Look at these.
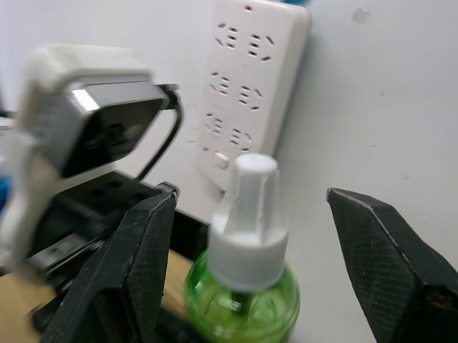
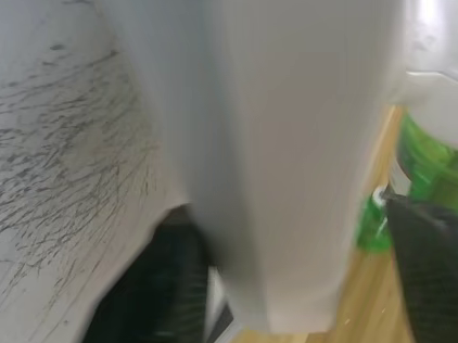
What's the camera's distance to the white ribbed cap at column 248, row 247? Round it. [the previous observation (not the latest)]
9 cm
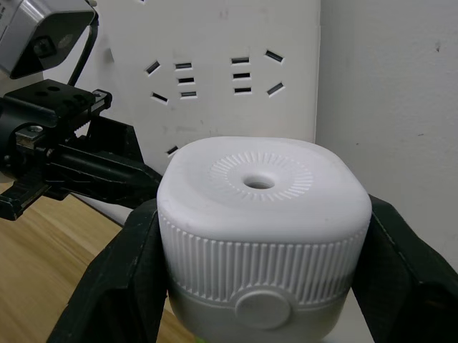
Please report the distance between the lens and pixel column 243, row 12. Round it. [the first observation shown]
21 cm
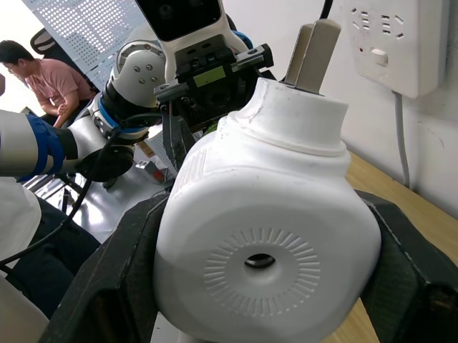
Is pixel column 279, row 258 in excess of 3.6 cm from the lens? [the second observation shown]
yes
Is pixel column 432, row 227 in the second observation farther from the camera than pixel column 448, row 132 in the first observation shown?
no
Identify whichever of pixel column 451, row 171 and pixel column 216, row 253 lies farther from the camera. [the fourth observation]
pixel column 451, row 171
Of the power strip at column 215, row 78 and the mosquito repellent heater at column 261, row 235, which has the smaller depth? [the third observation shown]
the mosquito repellent heater
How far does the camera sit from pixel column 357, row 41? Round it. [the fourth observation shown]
27 cm
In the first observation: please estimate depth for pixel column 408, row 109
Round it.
20 cm
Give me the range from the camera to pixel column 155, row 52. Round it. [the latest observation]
25 cm
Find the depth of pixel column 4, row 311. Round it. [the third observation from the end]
10 cm
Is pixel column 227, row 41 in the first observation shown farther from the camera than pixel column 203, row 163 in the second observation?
yes
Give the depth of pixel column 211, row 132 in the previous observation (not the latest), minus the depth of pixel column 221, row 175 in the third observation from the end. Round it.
5 cm
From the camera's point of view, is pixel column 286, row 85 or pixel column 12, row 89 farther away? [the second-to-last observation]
pixel column 12, row 89
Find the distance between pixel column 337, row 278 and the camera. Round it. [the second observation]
9 cm
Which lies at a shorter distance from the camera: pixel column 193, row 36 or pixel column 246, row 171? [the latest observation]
pixel column 246, row 171
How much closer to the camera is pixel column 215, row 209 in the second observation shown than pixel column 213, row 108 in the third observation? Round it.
4 cm
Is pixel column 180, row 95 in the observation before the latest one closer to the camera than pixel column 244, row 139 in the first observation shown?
yes
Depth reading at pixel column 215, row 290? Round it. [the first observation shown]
10 cm
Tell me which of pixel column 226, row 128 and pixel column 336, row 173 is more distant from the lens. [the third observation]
pixel column 226, row 128
